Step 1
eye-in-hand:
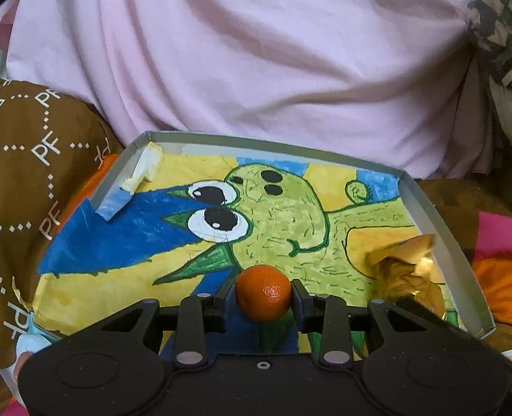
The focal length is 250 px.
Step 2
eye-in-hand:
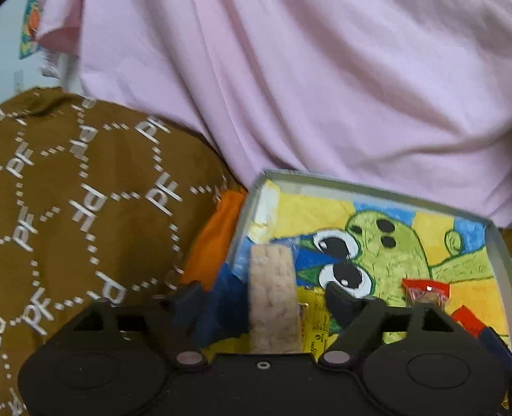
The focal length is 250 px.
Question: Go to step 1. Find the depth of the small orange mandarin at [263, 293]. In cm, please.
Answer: 12.6

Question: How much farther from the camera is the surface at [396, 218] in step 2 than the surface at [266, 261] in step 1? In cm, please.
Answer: 8.0

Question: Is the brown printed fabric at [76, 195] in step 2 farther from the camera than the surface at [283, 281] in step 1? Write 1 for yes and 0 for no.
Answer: 1

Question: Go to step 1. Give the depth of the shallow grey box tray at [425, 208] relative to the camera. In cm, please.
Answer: 26.1

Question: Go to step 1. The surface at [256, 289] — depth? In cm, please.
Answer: 12.8

